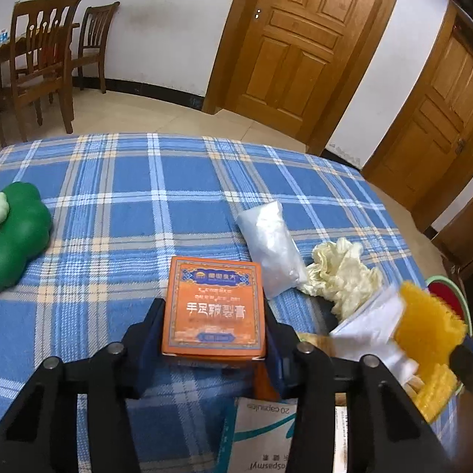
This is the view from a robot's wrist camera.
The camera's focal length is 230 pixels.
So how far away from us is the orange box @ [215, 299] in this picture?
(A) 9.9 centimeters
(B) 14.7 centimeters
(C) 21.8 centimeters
(A) 9.9 centimeters
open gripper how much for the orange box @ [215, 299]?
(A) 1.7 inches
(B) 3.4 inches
(A) 1.7 inches
